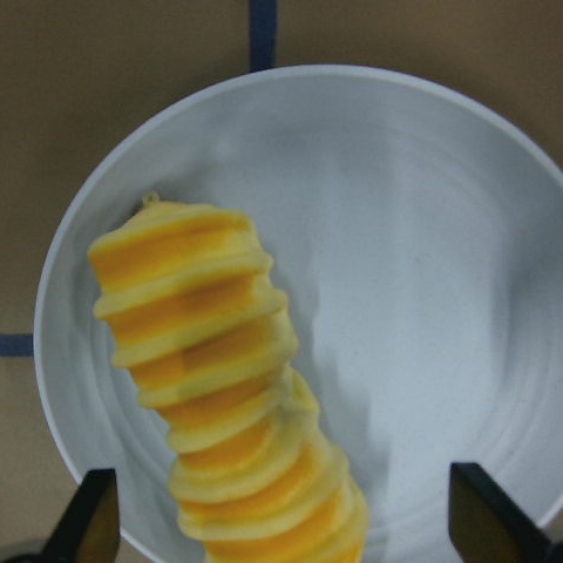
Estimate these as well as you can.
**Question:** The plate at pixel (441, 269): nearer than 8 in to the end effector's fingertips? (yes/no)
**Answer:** yes

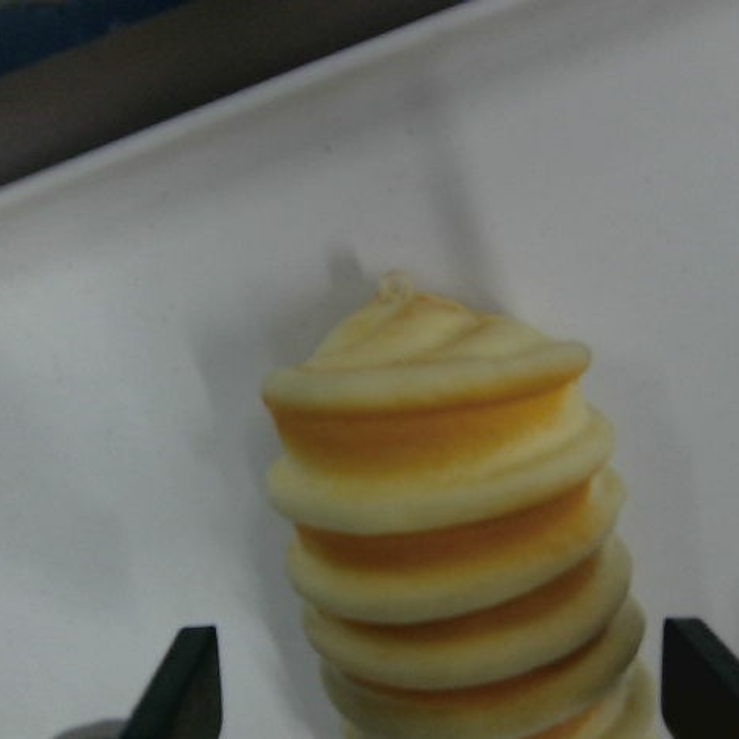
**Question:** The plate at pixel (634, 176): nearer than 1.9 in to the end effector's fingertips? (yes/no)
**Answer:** no

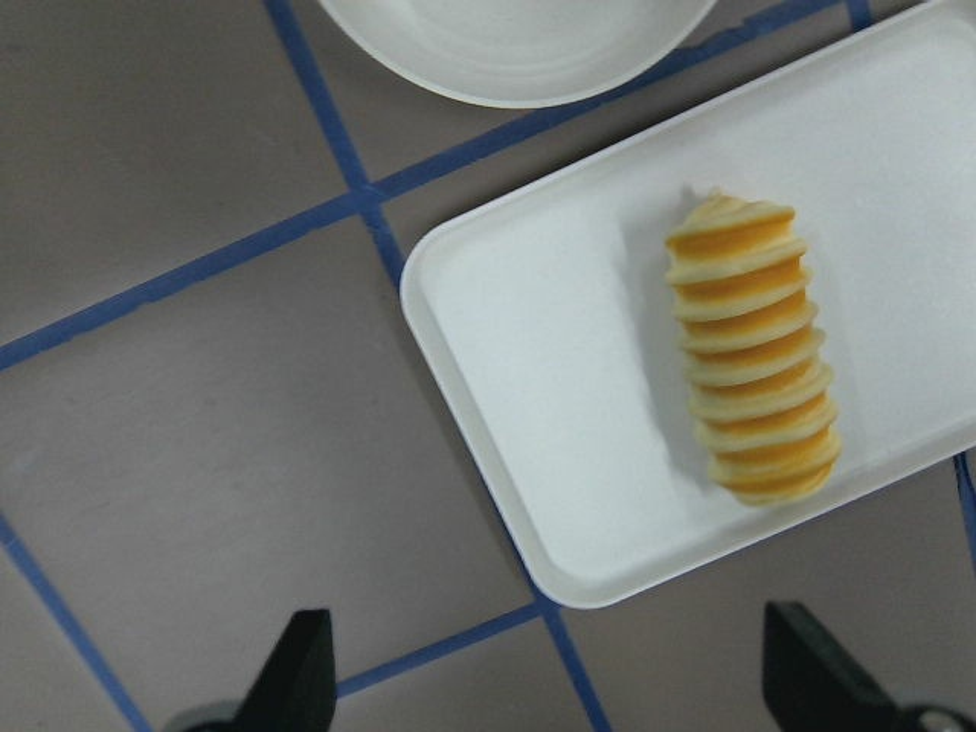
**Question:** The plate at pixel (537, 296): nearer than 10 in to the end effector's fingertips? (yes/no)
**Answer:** yes

